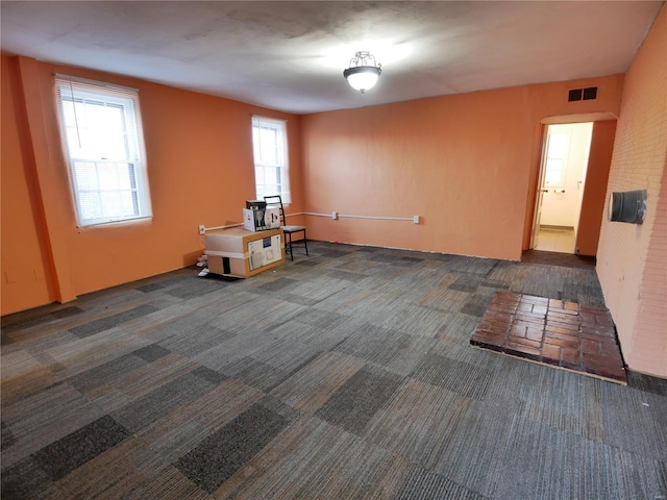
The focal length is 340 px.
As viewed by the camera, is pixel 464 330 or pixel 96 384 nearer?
pixel 96 384

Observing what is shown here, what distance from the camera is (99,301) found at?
367 centimetres

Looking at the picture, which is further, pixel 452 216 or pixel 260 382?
pixel 452 216

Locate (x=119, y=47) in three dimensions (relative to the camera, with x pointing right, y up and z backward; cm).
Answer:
(-187, 177, -300)

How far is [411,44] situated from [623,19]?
1529 mm

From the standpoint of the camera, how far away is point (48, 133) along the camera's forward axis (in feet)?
11.3

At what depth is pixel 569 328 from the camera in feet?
9.16

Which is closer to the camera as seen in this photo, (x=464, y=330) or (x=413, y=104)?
(x=464, y=330)

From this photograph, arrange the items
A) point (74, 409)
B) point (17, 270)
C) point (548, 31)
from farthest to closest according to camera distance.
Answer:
point (17, 270), point (548, 31), point (74, 409)

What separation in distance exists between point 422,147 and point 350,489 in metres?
4.94

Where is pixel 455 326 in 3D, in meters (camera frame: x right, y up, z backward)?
(1.04, -0.65, -2.93)

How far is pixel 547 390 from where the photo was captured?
2.08m

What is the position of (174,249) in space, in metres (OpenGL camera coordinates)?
(-2.18, 0.01, -4.73)

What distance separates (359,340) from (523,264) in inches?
130

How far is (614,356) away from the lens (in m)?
2.34

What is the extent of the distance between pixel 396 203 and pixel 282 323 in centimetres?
348

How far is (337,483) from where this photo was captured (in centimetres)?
148

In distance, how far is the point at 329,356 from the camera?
2.50 m

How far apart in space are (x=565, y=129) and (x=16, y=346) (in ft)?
30.2

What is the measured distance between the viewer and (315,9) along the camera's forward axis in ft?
7.68

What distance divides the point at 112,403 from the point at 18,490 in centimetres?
56

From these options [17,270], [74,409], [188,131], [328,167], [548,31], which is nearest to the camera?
[74,409]

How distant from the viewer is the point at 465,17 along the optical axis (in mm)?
2463
